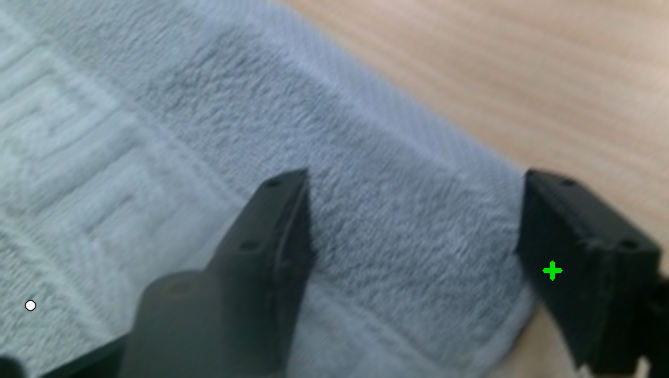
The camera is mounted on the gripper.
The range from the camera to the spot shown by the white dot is 107mm.
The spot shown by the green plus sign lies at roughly 81mm from the camera.
